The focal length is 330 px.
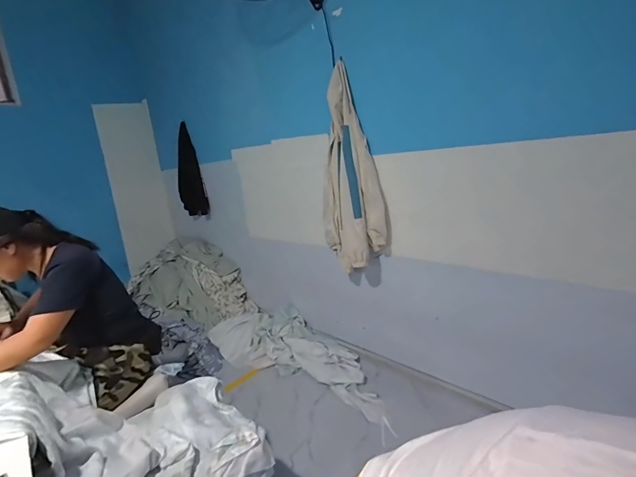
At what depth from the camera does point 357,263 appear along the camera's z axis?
1667 mm

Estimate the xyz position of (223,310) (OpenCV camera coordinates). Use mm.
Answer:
(-749, 562, 2625)

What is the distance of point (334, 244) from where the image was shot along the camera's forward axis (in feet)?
5.892

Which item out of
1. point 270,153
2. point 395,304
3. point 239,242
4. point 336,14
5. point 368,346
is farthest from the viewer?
point 239,242

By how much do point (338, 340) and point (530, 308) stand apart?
112.7 cm

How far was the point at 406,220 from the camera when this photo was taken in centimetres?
159.8

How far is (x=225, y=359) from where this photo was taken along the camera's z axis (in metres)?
2.206

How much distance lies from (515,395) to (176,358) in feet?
6.605

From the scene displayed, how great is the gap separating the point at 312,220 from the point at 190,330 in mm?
1248

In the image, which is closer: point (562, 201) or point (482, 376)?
point (562, 201)

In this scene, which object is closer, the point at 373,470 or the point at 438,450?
the point at 438,450

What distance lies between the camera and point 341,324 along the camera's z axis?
7.018 ft

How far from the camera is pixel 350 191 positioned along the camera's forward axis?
5.278 ft

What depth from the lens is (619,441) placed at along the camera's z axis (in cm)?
19.9

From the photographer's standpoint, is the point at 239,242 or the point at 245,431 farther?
the point at 239,242

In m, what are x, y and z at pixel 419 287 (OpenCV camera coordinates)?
(0.503, 0.242, 1.675)

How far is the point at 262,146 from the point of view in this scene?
2235 mm

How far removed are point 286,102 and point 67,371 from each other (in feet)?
5.448

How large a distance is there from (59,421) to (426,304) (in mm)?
1472

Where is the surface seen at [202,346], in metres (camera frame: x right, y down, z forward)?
(-0.804, 0.747, 2.334)

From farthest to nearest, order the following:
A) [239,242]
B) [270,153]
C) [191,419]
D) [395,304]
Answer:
[239,242] > [270,153] > [395,304] > [191,419]

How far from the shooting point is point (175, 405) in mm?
1113

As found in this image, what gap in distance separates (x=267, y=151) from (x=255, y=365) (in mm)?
1378
